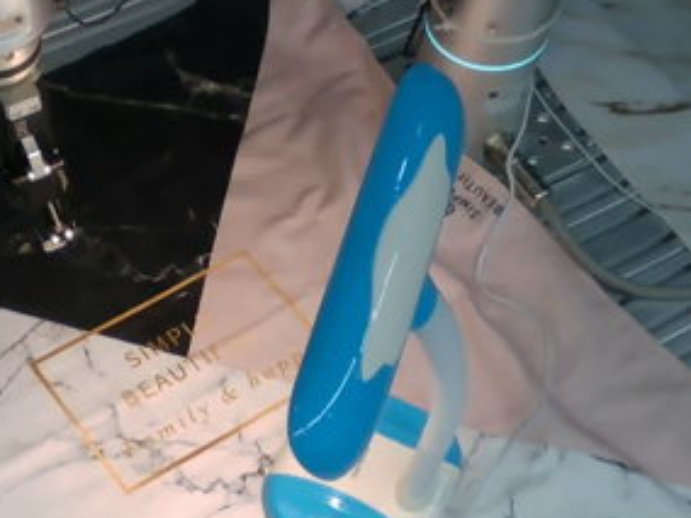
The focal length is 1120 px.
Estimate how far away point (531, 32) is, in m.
1.072
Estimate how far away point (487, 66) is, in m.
1.103
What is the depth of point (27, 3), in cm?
74.8
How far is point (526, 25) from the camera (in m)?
1.059
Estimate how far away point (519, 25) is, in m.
1.056
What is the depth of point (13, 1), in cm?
73.6
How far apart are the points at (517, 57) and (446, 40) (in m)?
0.070
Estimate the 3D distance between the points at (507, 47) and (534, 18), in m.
0.039
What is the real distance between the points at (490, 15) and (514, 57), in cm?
6.5
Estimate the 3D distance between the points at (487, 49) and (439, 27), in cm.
5.4
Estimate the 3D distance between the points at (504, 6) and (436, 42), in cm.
9.7
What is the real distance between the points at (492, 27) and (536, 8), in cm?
4.3
